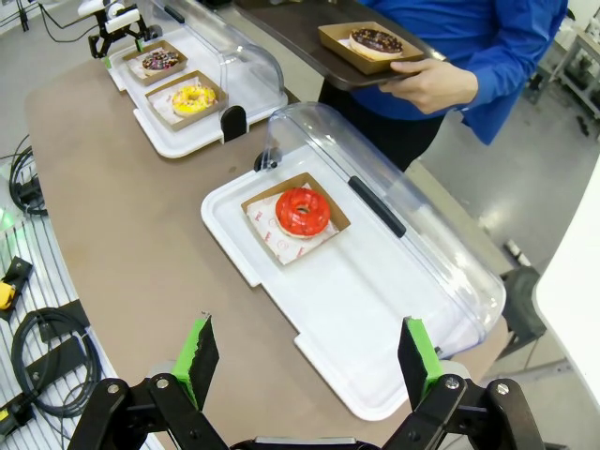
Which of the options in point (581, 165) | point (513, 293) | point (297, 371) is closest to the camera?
point (297, 371)

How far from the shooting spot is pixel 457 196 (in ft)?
6.279

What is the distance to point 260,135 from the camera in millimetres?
677

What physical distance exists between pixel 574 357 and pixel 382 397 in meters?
0.507

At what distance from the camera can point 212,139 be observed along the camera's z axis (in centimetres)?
62.2

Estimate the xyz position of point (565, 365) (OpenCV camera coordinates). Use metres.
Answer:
(0.726, 0.364, 0.672)

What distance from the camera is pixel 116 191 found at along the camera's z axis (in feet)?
1.865

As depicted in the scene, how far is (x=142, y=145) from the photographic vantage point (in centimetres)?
62.4

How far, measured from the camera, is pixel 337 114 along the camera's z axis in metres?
0.492

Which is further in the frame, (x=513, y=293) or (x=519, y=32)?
(x=513, y=293)

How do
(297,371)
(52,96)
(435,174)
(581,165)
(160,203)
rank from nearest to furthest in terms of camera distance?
(297,371)
(160,203)
(52,96)
(435,174)
(581,165)

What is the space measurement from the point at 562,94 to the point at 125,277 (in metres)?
4.733

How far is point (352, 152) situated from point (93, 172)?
501 mm

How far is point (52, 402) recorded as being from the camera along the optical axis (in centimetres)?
48.8

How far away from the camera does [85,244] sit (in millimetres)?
513

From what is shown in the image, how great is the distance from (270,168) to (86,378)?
543mm

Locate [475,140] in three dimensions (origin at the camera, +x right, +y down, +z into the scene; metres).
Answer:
(1.289, -0.679, 2.209)

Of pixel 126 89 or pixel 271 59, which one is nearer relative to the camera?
pixel 271 59

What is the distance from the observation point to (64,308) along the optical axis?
576 mm

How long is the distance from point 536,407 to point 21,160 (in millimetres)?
2405

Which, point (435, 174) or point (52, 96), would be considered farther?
point (435, 174)

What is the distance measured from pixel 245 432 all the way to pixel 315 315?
209 millimetres

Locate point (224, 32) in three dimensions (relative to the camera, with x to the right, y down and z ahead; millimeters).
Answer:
(-142, -373, 546)
